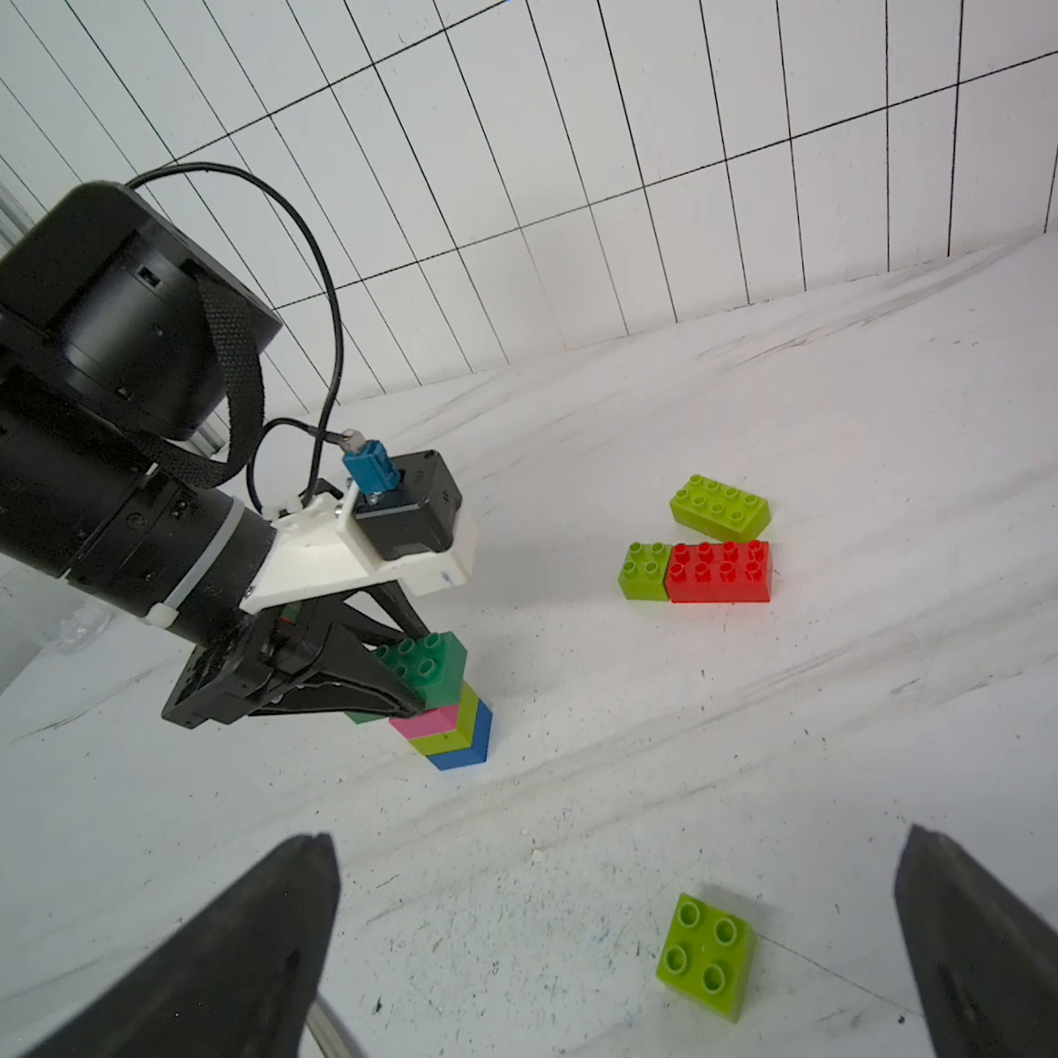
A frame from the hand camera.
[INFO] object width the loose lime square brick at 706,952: 35 mm
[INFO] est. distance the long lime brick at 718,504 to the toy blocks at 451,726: 217 mm
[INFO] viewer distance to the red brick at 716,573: 374 mm
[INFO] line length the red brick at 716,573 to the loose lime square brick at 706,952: 190 mm
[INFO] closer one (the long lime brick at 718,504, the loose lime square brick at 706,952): The loose lime square brick
